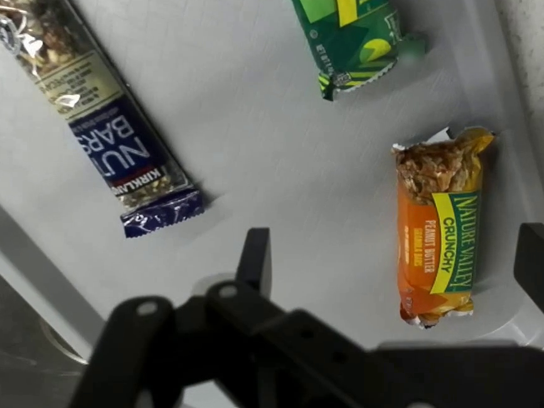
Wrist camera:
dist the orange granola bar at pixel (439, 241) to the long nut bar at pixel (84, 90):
19.2 centimetres.
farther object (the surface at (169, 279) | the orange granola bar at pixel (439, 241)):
The surface at (169, 279).
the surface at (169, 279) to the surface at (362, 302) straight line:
12.6 centimetres.
